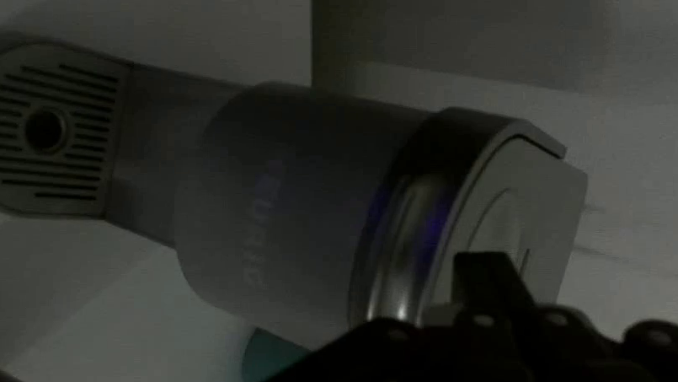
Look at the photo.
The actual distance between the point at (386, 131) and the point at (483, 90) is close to 53 cm.
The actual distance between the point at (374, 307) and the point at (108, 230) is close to 32 cm.
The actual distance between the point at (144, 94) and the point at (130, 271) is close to 15 cm.
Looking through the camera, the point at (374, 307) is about 22 cm away.
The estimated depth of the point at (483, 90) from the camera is 74 cm.
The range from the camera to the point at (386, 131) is 24 cm.
